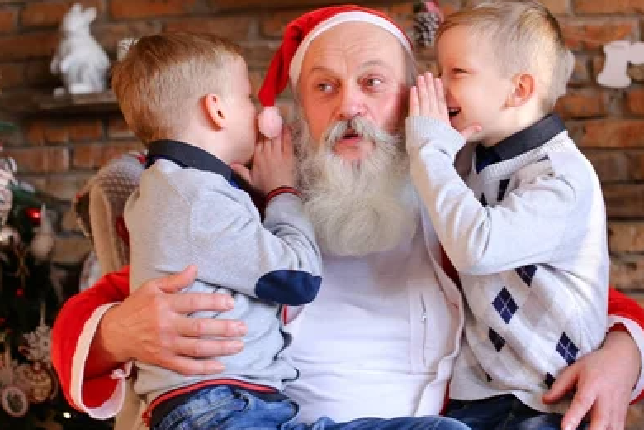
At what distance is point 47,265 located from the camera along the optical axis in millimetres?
3486

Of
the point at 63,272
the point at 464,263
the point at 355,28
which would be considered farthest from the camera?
the point at 63,272

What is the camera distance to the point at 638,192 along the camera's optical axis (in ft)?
10.3

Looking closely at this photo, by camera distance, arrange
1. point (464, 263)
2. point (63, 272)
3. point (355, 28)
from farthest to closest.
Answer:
point (63, 272) > point (355, 28) > point (464, 263)

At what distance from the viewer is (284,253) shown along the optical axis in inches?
62.8

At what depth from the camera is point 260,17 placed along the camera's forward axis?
363 centimetres

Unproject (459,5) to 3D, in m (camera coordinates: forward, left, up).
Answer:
(3.37, -0.46, 0.70)

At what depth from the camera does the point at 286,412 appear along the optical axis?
163 centimetres

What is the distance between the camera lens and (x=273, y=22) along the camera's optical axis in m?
3.61

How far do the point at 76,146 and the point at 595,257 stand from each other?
2.64 metres

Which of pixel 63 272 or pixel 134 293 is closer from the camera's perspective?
pixel 134 293

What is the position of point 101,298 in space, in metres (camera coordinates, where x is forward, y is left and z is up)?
(1.97, 0.42, -0.16)

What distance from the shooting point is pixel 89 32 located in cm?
384

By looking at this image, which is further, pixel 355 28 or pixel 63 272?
pixel 63 272

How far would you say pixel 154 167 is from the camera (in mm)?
1675

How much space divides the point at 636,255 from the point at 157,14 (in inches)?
75.5

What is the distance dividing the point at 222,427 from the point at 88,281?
6.28ft

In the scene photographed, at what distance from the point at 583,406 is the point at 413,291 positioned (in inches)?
15.1

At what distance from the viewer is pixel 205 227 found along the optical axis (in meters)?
1.59

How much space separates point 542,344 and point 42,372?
2.03 meters

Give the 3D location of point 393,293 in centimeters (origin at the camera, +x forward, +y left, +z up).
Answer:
(185, -13, -14)

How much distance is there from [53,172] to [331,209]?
2.39 meters

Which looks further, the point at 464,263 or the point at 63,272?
the point at 63,272
